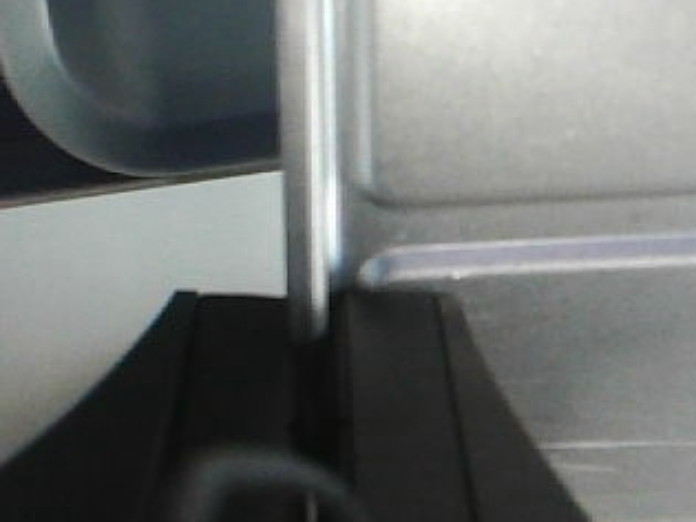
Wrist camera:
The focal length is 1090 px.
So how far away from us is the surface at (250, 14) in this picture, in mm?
Roughly 248mm.
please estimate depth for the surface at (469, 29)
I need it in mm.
Roughly 125mm.
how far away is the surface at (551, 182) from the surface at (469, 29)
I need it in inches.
Roughly 0.9in.
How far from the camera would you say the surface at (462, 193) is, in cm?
Roughly 13.5cm.
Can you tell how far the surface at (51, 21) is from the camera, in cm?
Roughly 23.5cm.
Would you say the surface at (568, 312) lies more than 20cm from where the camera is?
No.
